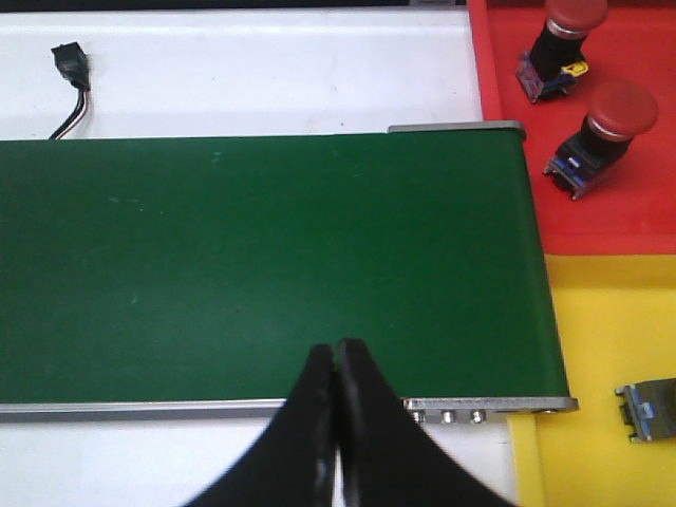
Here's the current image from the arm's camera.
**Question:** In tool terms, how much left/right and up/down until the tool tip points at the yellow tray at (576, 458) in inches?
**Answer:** Just 5.1 in to the right and 5.7 in down.

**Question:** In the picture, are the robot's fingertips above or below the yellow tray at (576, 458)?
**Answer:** In the picture, the robot's fingertips are above the yellow tray at (576, 458).

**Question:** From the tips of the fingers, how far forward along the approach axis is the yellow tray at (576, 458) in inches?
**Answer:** 5.3 in forward.

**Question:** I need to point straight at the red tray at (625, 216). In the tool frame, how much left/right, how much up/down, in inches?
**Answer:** Aligning the claw with the red tray at (625, 216) in the gripper's own frame takes 7.5 in to the right and 1.5 in down.

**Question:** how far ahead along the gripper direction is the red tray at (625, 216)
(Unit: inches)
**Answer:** The red tray at (625, 216): 9.5 in.

